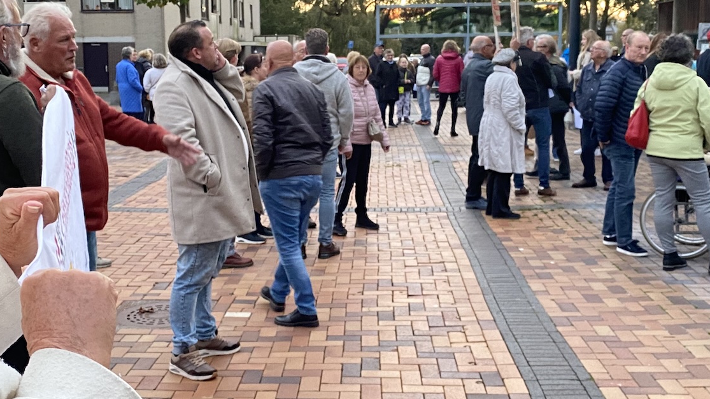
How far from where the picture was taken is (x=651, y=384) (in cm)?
493

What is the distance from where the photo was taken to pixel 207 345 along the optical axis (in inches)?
209

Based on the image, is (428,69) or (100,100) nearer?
(100,100)

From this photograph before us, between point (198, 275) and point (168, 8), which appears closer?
point (198, 275)

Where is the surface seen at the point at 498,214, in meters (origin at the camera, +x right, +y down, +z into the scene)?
(1.58, 0.16, 9.86)

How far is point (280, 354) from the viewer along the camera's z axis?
17.8 ft

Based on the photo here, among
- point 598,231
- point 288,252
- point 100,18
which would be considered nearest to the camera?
point 288,252

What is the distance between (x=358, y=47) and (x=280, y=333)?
57.6 metres

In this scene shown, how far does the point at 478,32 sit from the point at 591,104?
78.0 feet

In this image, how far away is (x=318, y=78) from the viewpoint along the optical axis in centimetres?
785

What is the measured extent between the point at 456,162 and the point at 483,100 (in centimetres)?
487

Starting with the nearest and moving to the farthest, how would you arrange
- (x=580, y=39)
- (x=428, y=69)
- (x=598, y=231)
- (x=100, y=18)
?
(x=598, y=231) → (x=580, y=39) → (x=428, y=69) → (x=100, y=18)

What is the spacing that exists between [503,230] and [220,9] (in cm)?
4181

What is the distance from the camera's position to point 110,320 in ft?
4.12

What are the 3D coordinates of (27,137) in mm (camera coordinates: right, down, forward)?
(-1145, -216, 3039)

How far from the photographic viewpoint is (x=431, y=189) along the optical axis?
1205 centimetres

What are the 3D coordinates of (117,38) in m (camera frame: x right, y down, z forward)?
(-11.15, -7.56, 40.88)

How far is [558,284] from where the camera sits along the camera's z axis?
7042mm

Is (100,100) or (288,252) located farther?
(288,252)

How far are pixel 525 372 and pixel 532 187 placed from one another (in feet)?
23.4

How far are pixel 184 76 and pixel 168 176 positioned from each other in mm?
585

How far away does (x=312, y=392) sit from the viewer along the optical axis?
4798 mm

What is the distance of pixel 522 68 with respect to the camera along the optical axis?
37.4 ft
